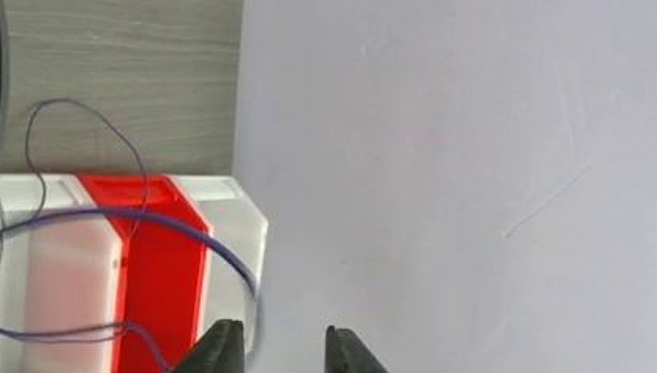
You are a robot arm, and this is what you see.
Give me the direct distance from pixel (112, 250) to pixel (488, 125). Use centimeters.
That's roughly 41.1 cm.
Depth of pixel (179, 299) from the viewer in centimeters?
Somewhere near 59.2 cm.
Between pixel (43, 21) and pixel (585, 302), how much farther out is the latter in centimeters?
Around 21.6 cm, I think.
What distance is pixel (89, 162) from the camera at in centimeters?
Roughly 55.4 cm.
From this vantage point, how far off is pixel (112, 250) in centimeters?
I'd say 47.2 cm.
